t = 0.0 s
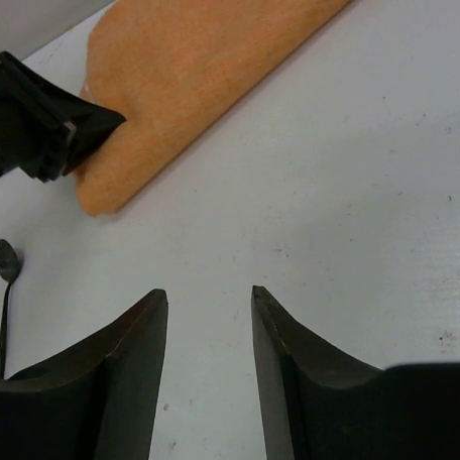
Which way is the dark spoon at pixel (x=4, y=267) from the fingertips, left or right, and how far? I'd say 0.255 m to the left.
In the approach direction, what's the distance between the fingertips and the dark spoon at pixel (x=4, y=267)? 0.204 m in the pointing direction.
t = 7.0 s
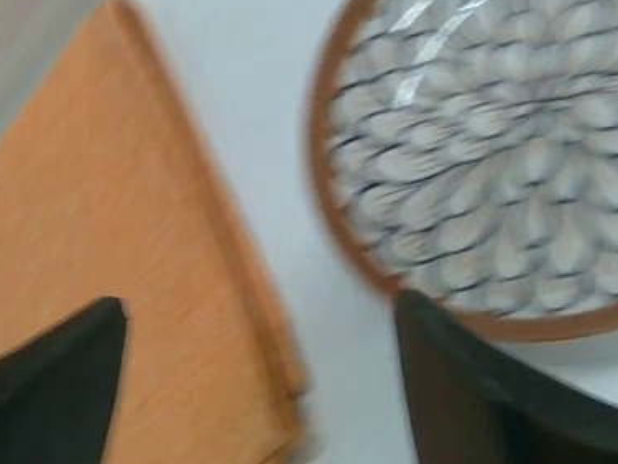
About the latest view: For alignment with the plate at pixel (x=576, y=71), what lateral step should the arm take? Approximately 0.130 m to the right.
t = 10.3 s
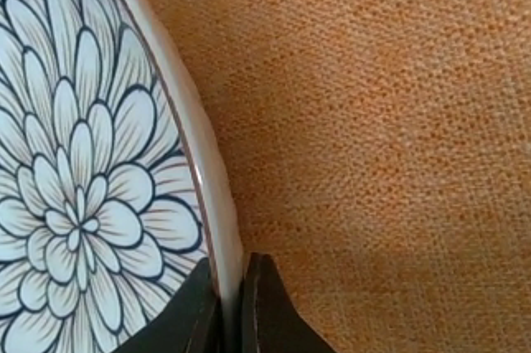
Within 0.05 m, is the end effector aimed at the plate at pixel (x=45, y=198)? no
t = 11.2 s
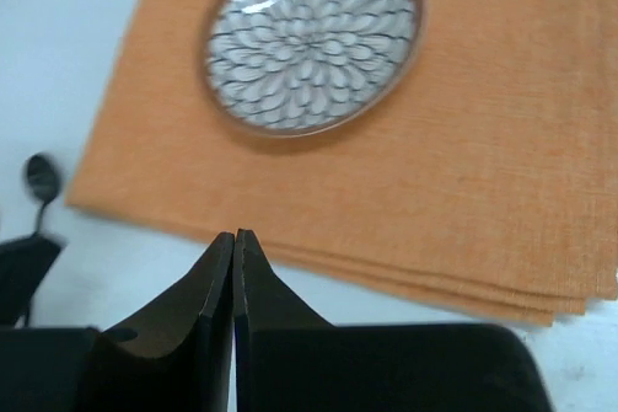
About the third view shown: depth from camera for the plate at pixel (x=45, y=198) The depth is 0.224 m.
